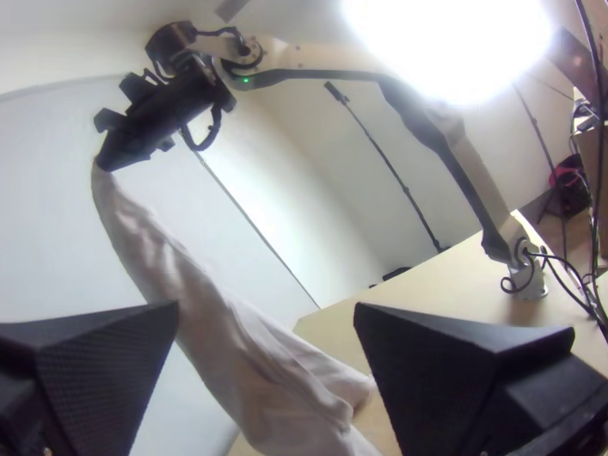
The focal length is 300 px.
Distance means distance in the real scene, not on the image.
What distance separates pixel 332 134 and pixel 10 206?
181.9 cm

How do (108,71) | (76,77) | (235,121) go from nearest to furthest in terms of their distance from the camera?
(76,77) → (108,71) → (235,121)

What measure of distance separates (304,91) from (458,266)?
1611mm

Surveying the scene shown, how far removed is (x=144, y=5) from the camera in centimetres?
105.4

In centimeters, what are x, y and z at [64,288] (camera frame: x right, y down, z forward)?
(-56.6, 14.5, 52.7)

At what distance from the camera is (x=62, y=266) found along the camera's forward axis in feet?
1.79

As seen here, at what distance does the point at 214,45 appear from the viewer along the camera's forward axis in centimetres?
29.1

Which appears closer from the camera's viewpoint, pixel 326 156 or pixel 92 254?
pixel 92 254

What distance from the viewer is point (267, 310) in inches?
41.48

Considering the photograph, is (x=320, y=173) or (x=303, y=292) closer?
(x=303, y=292)

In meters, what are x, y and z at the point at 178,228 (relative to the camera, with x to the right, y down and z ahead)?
(-0.413, 0.000, 0.920)

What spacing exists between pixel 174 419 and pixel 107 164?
24.79 inches

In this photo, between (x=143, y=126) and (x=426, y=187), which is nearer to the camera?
(x=143, y=126)

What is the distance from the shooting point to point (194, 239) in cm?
95.0

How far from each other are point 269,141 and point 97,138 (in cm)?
110.6

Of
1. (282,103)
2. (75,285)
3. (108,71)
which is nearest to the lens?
(75,285)

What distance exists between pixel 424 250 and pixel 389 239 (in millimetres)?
268

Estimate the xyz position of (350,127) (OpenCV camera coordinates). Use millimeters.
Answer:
(316, -654, 1863)

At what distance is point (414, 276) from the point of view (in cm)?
75.2

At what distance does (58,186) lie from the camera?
0.62 meters

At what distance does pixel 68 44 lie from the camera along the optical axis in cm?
82.3

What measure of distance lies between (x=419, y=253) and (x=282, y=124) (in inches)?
52.41

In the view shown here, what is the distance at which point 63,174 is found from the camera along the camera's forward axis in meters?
0.65
